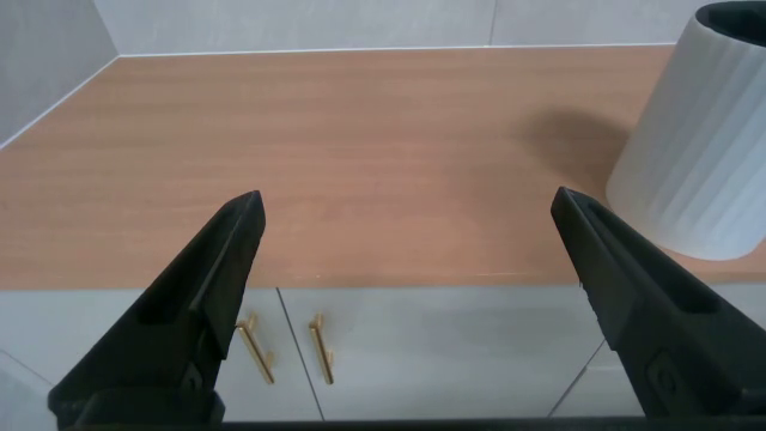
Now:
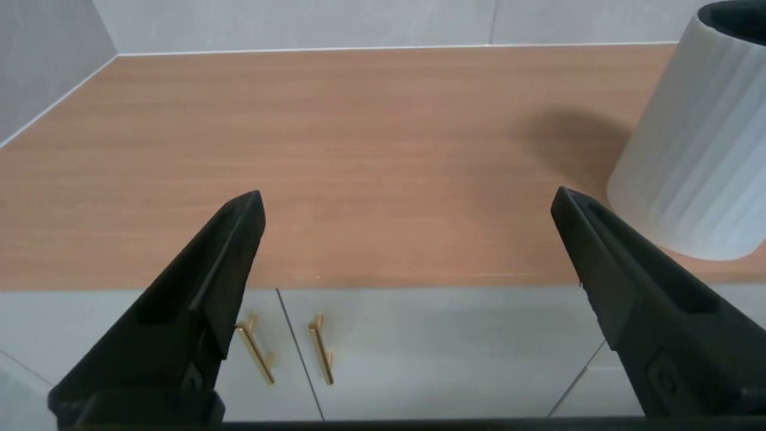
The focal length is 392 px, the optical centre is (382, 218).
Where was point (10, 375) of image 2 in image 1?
[10, 375]
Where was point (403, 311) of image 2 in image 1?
[403, 311]
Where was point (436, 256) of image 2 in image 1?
[436, 256]
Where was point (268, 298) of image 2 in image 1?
[268, 298]
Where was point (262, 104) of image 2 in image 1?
[263, 105]
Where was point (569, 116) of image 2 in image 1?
[568, 117]
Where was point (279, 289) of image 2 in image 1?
[279, 288]
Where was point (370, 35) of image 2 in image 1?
[370, 36]
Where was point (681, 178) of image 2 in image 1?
[680, 178]
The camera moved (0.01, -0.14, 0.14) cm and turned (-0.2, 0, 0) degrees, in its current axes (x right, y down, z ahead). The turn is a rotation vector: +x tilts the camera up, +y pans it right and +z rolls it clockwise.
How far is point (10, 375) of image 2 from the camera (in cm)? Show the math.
Match in image 1: (10, 375)
Lens distortion: small
Without the rotation = (10, 375) rotated by (0.2, 0, 0) degrees = (11, 373)
Parallax in y = 373 - 375 = -2 px, too small to triangulate
Depth by eye ≈ 55.3 cm
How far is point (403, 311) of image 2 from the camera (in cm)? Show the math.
Match in image 1: (403, 311)
Lens distortion: small
Without the rotation = (403, 311) rotated by (0.2, 0, 0) degrees = (403, 310)
Parallax in y = 310 - 311 = -1 px, too small to triangulate
Depth by eye ≈ 44.1 cm
